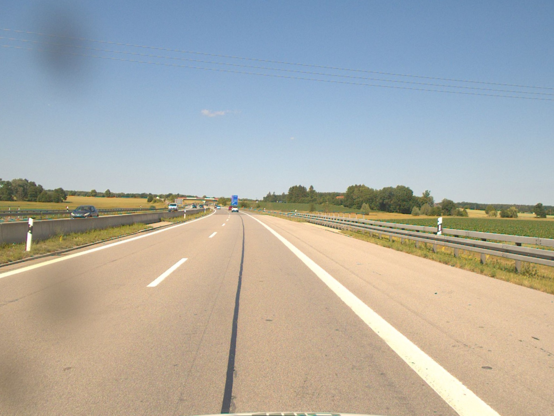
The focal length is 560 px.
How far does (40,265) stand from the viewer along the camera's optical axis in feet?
48.6

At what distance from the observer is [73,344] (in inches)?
246

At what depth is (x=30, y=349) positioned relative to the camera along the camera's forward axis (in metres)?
5.98

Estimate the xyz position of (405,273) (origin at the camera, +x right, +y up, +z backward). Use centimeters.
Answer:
(307, -147, -1339)

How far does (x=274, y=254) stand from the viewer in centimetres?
1820

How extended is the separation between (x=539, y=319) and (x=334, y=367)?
3938 mm

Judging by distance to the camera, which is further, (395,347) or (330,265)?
(330,265)

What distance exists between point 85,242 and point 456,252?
47.4 feet

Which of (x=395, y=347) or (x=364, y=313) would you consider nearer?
(x=395, y=347)

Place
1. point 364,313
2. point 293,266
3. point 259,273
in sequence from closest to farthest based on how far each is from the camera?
1. point 364,313
2. point 259,273
3. point 293,266

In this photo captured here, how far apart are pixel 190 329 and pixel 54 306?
281cm

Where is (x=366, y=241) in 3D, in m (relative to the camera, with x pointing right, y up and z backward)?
(4.10, -1.46, -25.76)

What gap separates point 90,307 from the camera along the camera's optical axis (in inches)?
335

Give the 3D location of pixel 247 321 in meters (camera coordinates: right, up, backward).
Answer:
(-0.40, -1.47, -7.61)

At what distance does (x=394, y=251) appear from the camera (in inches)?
786

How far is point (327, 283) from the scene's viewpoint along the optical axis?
37.4ft

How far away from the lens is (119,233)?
29.3 meters

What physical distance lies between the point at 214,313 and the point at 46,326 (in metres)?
2.26

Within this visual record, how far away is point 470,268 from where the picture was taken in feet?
47.8

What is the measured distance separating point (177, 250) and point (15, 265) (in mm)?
5838

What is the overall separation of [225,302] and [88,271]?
573 cm

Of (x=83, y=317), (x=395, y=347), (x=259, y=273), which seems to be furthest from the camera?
(x=259, y=273)

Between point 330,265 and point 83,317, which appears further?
point 330,265
